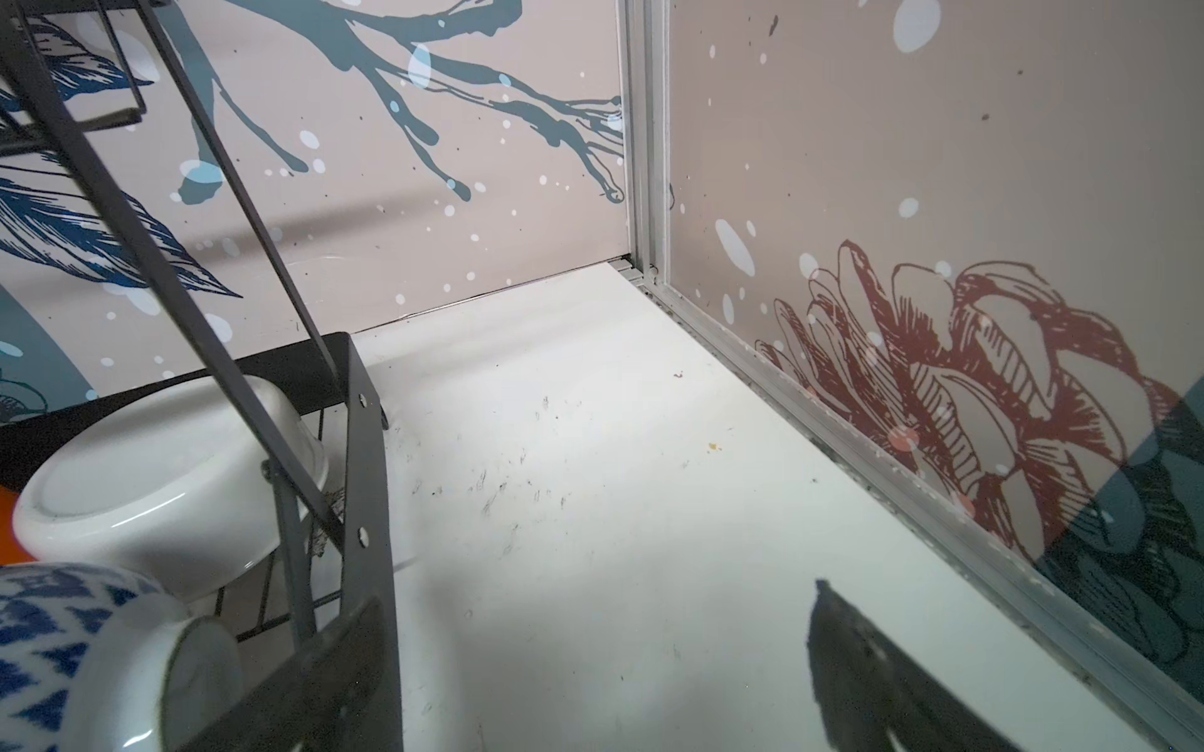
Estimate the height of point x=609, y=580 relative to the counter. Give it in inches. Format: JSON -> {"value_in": 0.0}
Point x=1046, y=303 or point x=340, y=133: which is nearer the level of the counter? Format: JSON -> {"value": "point x=1046, y=303"}
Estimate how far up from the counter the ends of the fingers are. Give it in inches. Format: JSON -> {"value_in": 4.2}
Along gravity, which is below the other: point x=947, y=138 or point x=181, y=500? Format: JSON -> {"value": "point x=181, y=500"}
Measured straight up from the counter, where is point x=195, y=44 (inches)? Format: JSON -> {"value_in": 8.8}
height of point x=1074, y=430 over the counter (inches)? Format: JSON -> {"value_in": 1.5}
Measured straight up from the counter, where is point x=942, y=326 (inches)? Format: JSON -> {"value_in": 2.2}
